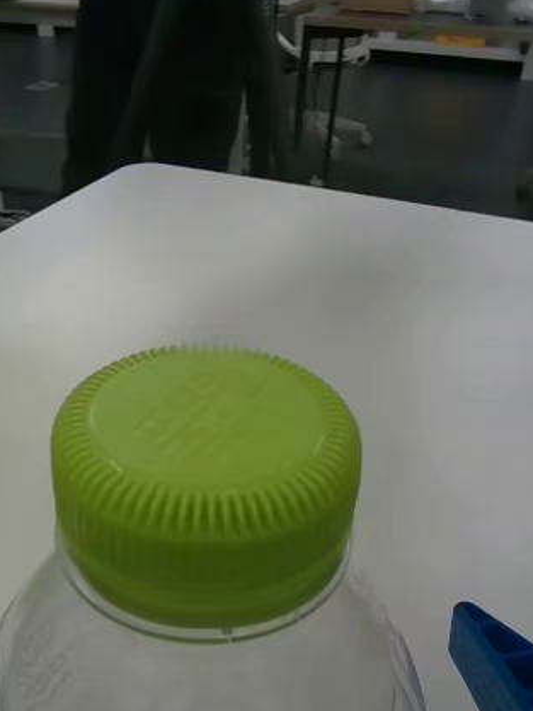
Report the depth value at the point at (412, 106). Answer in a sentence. That's 4926 mm.
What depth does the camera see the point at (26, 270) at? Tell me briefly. Looks like 574 mm.
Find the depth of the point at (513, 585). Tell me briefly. Close to 314 mm.
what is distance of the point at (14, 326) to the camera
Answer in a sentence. The point at (14, 326) sits about 491 mm away.
